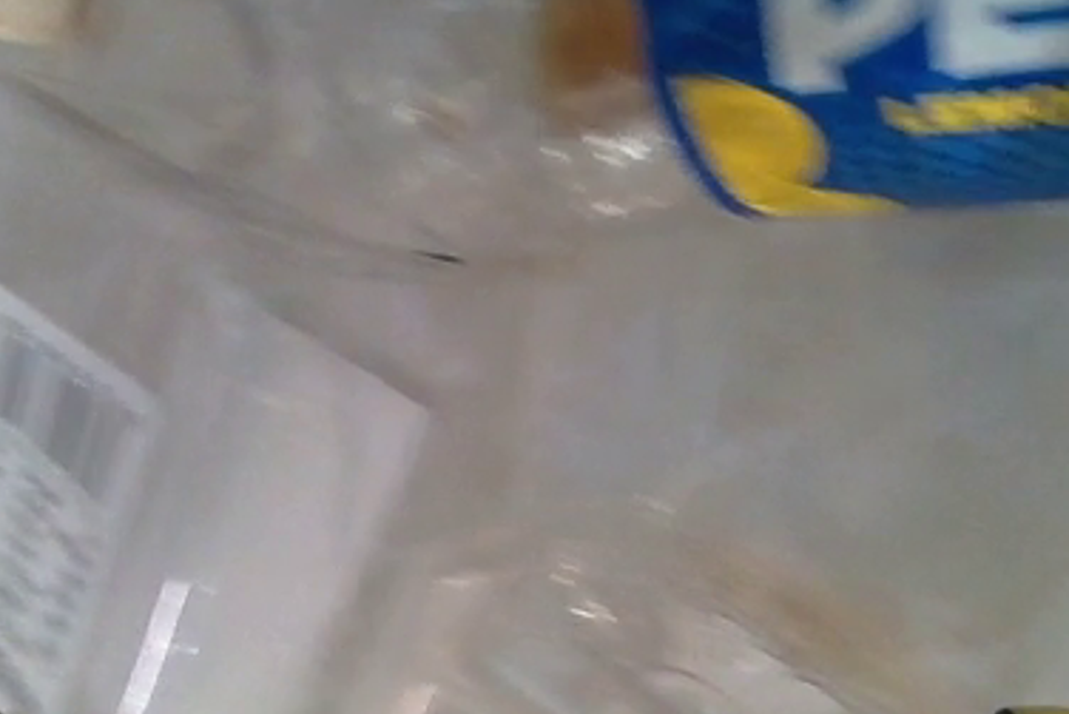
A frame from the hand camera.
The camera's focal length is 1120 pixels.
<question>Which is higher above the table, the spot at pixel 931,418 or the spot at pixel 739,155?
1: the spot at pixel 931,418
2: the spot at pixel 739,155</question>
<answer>2</answer>
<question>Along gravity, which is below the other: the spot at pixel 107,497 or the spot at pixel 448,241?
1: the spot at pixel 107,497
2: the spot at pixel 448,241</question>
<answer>2</answer>
